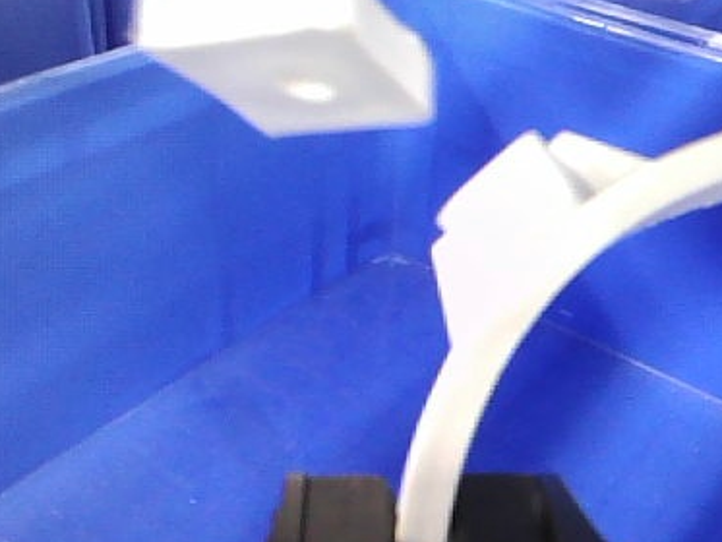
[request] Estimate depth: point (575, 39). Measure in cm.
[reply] Looks like 41.9 cm.
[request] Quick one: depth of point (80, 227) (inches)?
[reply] 14.2 in from the camera.
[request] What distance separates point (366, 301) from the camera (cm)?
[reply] 49.8 cm from the camera.
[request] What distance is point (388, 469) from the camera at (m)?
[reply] I'd estimate 0.405 m.
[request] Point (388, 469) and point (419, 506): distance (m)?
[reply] The distance is about 0.308 m.
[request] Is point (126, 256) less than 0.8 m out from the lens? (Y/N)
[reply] Y
